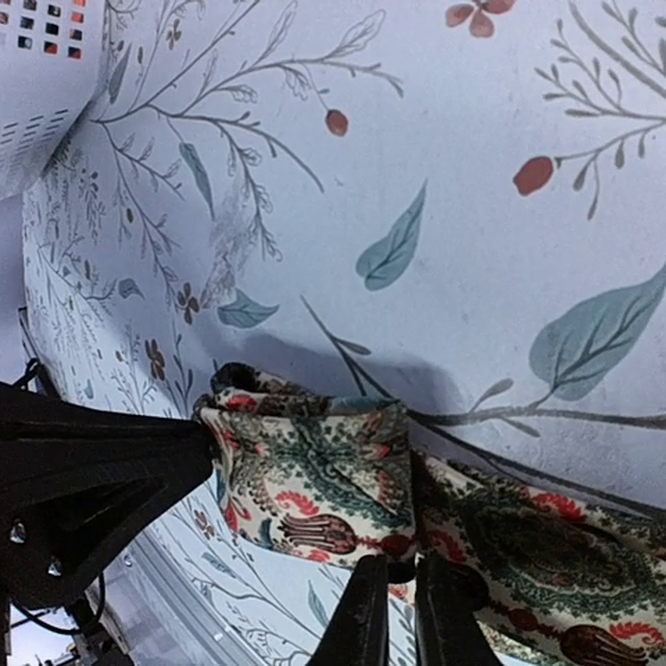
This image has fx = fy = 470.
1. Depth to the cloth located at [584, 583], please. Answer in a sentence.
The camera is 7.6 cm from the cloth located at [584, 583].
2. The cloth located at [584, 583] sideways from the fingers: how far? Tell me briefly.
Something like 3.5 cm to the right.
